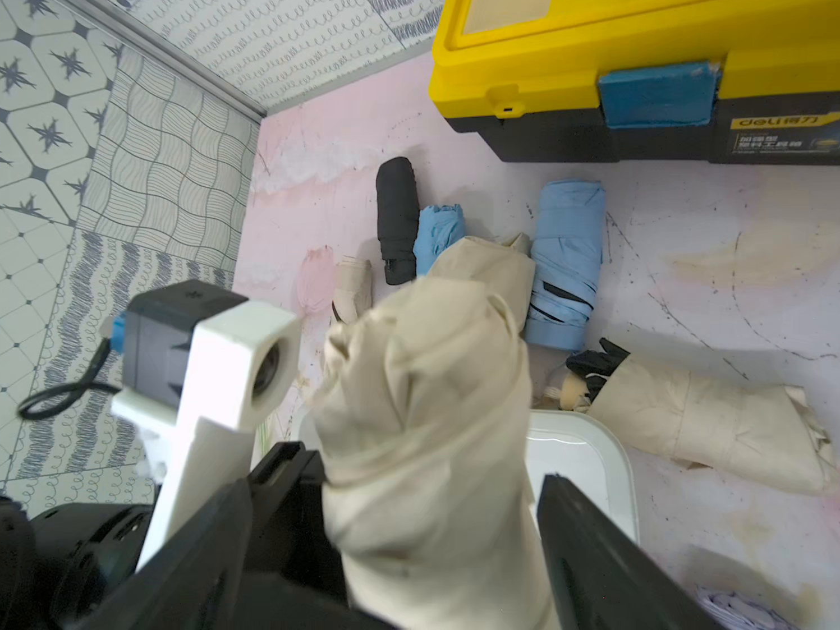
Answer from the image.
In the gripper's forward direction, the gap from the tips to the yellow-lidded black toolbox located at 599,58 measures 22.9 centimeters.
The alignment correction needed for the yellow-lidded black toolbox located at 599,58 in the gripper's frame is 13.8 centimeters right and 10.3 centimeters up.
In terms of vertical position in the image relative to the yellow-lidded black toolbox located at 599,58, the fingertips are further down.
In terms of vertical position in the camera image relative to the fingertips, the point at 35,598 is further down.
